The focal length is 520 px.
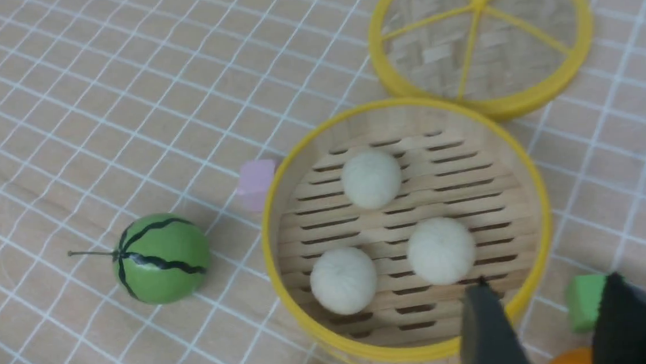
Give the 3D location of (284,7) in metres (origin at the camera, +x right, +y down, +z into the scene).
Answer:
(-0.046, -0.207, 0.632)

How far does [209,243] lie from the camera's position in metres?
0.502

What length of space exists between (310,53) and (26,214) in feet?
1.151

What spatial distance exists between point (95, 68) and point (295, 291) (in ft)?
1.379

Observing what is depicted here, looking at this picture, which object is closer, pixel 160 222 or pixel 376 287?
pixel 376 287

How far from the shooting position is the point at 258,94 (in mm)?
577

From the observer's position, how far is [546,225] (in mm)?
365

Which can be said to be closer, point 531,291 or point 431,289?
point 531,291

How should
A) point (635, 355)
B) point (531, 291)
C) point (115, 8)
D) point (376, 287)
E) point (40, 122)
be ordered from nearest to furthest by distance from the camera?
point (635, 355) → point (531, 291) → point (376, 287) → point (40, 122) → point (115, 8)

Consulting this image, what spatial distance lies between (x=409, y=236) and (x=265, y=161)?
0.153 m

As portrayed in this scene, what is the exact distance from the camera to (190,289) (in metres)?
0.440

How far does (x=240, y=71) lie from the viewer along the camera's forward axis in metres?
0.599

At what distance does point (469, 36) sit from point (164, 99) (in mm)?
340

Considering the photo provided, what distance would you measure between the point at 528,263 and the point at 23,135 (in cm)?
57.2

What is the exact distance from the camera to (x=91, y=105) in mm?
627

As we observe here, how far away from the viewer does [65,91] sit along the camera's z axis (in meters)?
0.649

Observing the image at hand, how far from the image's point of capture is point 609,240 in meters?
0.418

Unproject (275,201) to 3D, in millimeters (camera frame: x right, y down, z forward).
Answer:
(-39, 16, 430)

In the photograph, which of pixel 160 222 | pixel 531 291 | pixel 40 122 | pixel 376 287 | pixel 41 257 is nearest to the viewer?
pixel 531 291

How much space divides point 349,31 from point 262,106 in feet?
0.431

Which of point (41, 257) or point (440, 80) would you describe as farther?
point (41, 257)

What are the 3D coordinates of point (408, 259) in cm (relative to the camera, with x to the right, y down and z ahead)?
(6.8, 6.1, 40.9)

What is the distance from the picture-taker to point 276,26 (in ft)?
2.034
